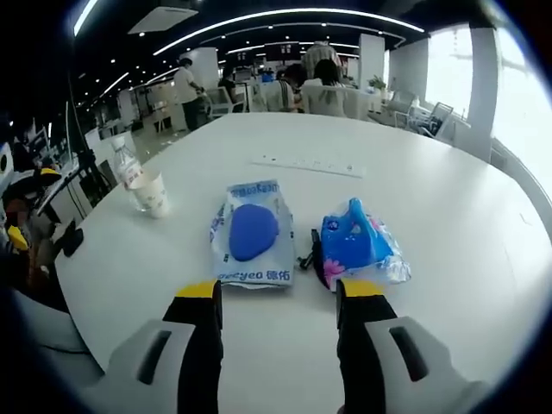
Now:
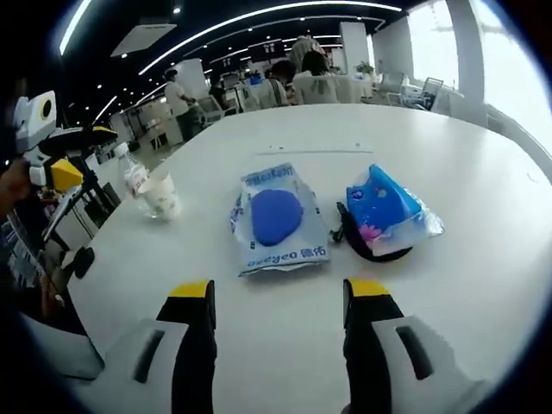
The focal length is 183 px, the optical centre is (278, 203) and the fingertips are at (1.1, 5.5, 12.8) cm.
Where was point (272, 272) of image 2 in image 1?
[237, 288]
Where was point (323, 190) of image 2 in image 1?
[303, 212]
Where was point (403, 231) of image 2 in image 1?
[364, 274]
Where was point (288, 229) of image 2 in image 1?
[261, 248]
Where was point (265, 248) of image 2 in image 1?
[236, 263]
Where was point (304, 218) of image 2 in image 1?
[277, 239]
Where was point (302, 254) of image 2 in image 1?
[267, 275]
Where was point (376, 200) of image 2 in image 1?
[349, 235]
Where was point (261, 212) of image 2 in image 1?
[240, 226]
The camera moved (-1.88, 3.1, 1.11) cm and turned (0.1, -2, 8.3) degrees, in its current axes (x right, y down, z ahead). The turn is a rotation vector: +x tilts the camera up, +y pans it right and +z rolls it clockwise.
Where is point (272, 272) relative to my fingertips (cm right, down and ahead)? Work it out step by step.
Match in image 1: (237, 288)
Lens distortion: too large to triangulate
Depth by eye ~ 20.2 cm
Right of the camera ~ -0.7 cm
Down from the camera ~ 8.0 cm
Offset = (right, down, depth) - fingertips = (-0.7, 8.0, 20.2) - (1.1, 5.5, 12.8) = (-1.8, 2.5, 7.4) cm
Is that point where the fingertips would close? no
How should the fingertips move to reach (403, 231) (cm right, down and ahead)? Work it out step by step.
Match in image 1: (364, 274)
Lens distortion: too large to triangulate
Depth by eye ~ 13.9 cm
Right of the camera ~ 11.5 cm
Down from the camera ~ 2.6 cm
Offset = (right, down, depth) - fingertips = (11.5, 2.6, 13.9) - (1.1, 5.5, 12.8) = (10.4, -2.9, 1.1) cm
Is that point where the fingertips would close? no
